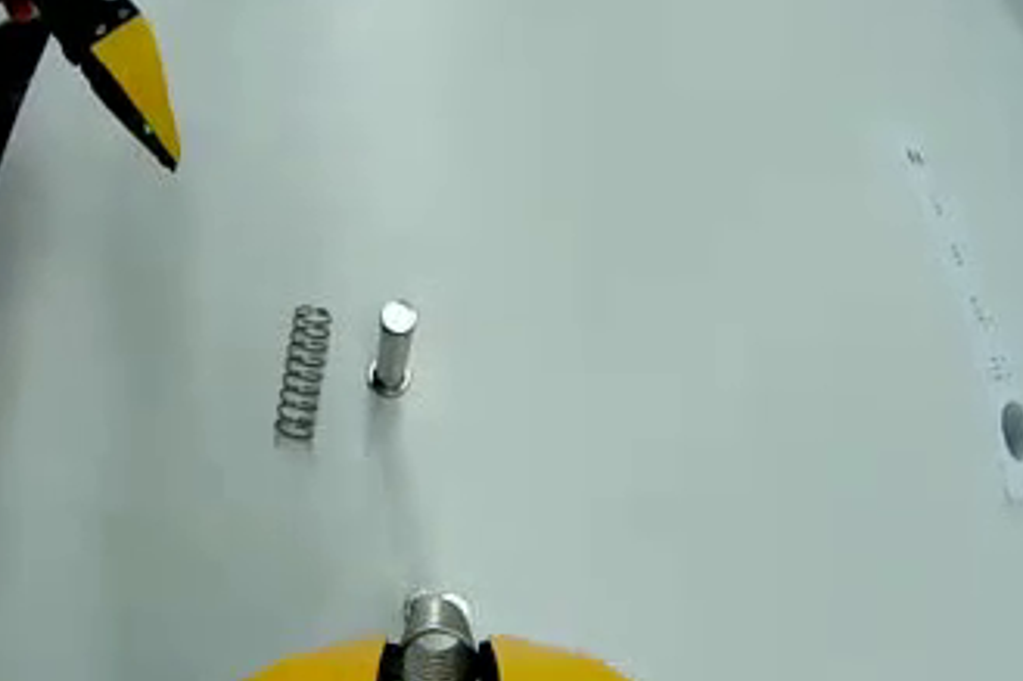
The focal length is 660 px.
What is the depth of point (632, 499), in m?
0.252
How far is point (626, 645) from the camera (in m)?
0.227
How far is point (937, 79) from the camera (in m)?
0.446
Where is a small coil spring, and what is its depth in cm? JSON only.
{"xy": [309, 349], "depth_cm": 25.8}
